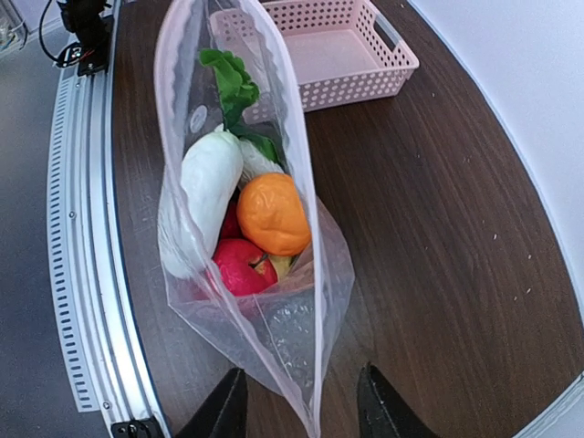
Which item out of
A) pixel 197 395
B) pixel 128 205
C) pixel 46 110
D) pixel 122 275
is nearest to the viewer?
pixel 197 395

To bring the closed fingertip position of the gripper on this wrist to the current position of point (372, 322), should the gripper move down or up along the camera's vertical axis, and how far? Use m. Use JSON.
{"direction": "down", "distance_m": 0.080}

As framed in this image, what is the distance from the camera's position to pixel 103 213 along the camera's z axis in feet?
1.26

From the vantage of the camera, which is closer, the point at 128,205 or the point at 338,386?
the point at 338,386

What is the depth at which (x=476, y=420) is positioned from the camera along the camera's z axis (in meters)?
0.33

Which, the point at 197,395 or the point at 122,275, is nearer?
the point at 197,395

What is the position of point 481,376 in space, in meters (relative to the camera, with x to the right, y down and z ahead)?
(0.270, 0.232, 0.354)

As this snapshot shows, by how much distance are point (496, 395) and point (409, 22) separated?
763mm

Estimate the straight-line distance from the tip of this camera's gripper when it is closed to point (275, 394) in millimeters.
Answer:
291

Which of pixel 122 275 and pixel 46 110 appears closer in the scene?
pixel 122 275

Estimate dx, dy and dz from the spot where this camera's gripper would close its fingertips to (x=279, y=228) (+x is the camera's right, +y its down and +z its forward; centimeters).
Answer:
(-1.6, -4.5, 17.9)

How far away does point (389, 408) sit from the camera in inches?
2.53

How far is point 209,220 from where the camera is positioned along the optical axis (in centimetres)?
23.4

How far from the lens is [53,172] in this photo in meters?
0.40

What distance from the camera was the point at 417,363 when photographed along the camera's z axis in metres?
0.36

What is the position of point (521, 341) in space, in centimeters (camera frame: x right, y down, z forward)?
(35.8, 19.8, 37.4)

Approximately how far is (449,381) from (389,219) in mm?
249

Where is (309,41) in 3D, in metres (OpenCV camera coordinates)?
(0.025, -0.332, 0.522)

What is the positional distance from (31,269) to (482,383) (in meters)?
0.69

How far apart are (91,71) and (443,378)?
0.79 meters

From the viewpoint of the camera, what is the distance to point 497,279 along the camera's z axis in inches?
15.92

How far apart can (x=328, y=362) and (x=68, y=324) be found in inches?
13.97

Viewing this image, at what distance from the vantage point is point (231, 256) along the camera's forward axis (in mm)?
265

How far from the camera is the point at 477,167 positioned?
0.47 metres

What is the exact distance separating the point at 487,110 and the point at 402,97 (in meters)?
0.20

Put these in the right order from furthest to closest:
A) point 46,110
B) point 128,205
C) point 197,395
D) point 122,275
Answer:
point 46,110 → point 128,205 → point 122,275 → point 197,395

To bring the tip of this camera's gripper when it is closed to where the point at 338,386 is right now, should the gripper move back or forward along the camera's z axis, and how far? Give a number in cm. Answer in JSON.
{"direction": "forward", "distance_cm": 25.1}
